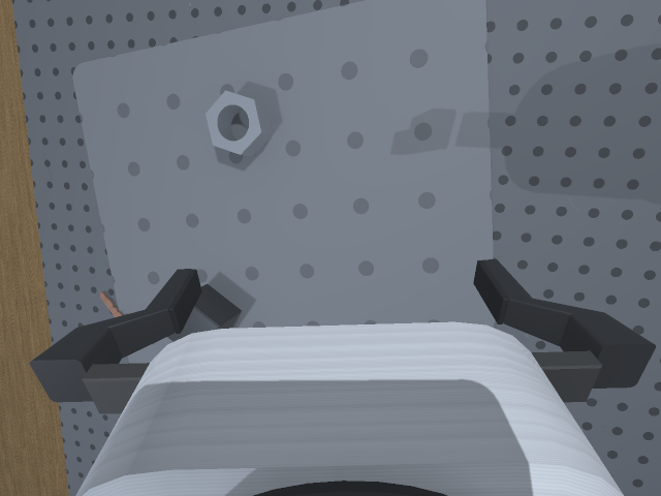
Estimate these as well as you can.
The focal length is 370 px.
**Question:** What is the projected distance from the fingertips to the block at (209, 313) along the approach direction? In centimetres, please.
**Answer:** 9.6 cm

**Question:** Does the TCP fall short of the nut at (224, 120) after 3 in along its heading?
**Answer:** Yes

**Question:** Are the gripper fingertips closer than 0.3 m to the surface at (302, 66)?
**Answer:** Yes

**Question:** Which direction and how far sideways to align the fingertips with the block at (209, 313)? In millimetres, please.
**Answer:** Left by 93 mm

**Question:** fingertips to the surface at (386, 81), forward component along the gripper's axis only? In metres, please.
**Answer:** 0.150 m

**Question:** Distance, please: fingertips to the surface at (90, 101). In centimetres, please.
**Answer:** 28.6 cm

